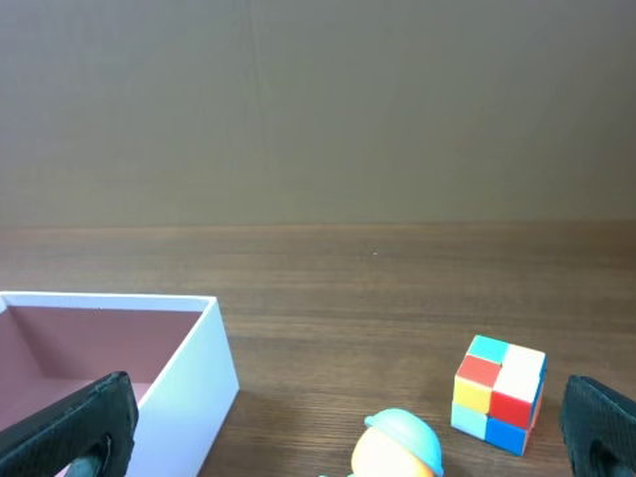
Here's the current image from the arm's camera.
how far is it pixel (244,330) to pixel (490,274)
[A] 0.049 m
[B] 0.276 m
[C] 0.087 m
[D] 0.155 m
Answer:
B
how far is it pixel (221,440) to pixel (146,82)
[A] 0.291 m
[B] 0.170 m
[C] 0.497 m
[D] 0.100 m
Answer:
C
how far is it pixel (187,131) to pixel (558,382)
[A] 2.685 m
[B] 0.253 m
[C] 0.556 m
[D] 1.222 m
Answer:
C
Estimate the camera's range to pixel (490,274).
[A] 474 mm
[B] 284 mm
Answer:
A
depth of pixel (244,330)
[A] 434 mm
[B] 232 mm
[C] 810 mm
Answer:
A
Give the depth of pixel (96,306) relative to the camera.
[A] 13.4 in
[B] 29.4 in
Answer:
A
